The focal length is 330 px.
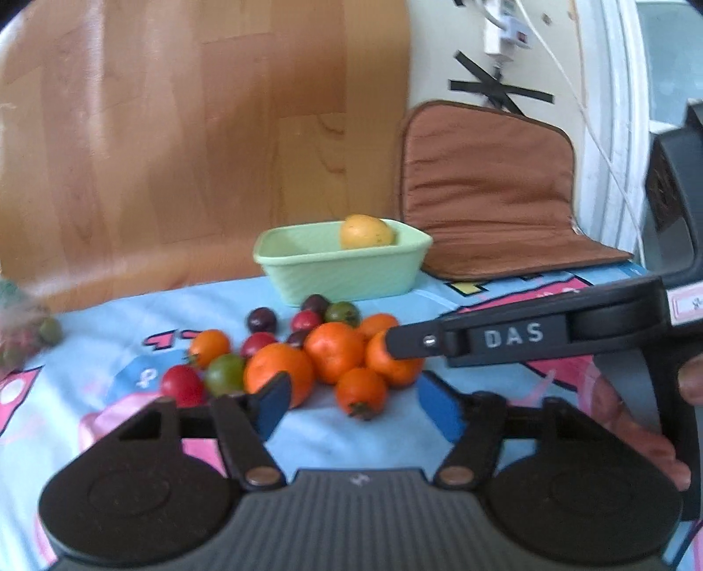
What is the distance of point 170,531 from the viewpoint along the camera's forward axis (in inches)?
1.54

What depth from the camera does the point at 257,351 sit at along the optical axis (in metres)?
0.188

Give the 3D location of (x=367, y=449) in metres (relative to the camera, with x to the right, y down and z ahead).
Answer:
(0.004, 0.077, 0.160)

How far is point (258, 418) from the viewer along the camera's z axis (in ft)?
0.316

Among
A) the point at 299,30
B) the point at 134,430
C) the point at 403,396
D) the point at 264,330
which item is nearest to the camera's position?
the point at 134,430

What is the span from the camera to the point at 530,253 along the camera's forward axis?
39.2 cm

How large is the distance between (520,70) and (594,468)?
589 mm

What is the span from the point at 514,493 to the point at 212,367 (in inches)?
7.23

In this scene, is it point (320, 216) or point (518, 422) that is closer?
point (518, 422)

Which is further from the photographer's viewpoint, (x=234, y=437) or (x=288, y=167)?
(x=288, y=167)

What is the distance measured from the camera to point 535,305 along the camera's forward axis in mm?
93

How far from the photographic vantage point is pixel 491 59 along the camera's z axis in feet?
1.238

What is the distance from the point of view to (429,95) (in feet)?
1.290

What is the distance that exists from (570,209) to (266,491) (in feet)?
2.200

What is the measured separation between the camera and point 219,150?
1.152 feet

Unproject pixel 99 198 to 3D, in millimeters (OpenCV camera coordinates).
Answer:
(-356, -142, 326)

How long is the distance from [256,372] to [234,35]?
387 mm
